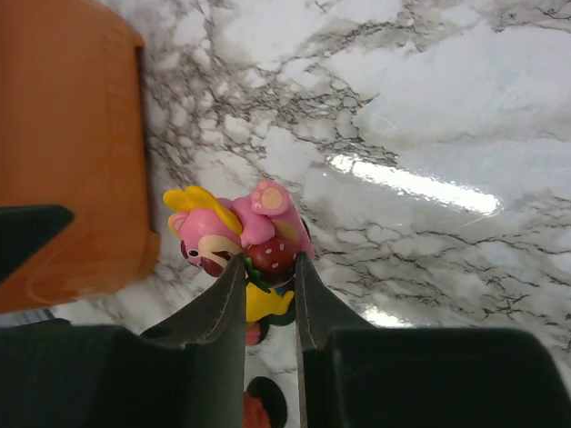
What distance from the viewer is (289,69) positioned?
1.018ft

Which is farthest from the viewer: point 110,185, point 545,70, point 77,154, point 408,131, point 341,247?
point 110,185

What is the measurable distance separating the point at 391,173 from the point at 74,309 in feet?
1.642

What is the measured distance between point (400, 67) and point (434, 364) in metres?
0.259

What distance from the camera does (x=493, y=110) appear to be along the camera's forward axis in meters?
0.216

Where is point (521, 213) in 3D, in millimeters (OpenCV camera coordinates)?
(137, -1, 204)

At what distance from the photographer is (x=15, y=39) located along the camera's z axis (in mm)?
304

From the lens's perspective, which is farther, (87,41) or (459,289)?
(87,41)

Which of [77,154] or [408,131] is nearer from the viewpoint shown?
[408,131]

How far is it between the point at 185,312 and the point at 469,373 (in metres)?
0.072

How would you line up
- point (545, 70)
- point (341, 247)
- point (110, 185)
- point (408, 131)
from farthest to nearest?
point (110, 185)
point (341, 247)
point (408, 131)
point (545, 70)

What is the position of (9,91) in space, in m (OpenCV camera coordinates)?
(-0.226, -0.100, 0.291)

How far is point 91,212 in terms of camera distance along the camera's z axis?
0.334m

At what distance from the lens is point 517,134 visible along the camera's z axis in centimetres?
20.8

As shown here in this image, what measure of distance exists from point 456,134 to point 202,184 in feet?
0.793

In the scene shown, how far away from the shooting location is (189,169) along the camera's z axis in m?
0.381

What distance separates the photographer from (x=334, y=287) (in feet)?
0.896

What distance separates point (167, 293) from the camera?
0.392m

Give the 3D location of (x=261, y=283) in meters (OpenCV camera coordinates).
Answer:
(-0.010, 0.028, 0.145)

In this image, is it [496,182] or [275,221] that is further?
[496,182]

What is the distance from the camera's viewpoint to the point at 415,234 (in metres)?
0.239

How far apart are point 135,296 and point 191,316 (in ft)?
1.264

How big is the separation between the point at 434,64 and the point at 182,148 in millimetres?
263
